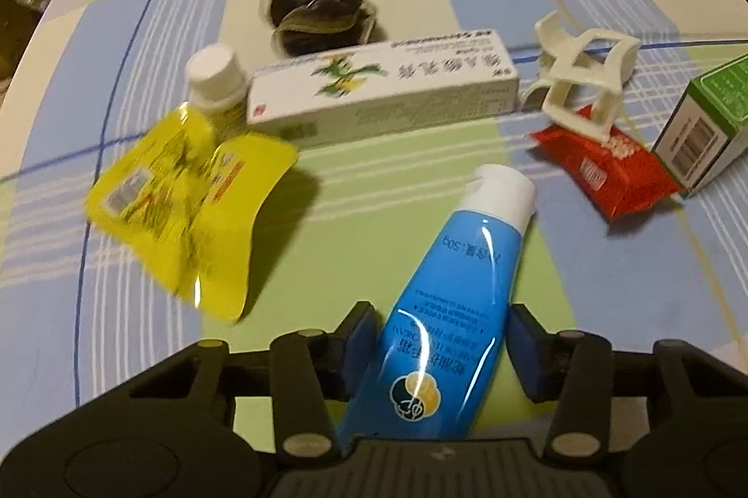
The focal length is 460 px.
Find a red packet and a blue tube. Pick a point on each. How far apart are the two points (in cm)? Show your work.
Red packet: at (622, 177), depth ≈ 17.6 cm
Blue tube: at (424, 388), depth ≈ 13.4 cm
Difference in the image plane ≈ 10.4 cm
Depth difference = 17.6 − 13.4 = 4.2 cm
Total distance = √(difference in the image plane² + depth difference²) = √(10.4² + 4.2²) = 11.2 cm
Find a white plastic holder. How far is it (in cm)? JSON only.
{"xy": [564, 64], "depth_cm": 18.6}
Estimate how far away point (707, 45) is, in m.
0.260
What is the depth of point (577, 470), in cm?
5.7
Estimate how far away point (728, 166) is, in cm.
21.2
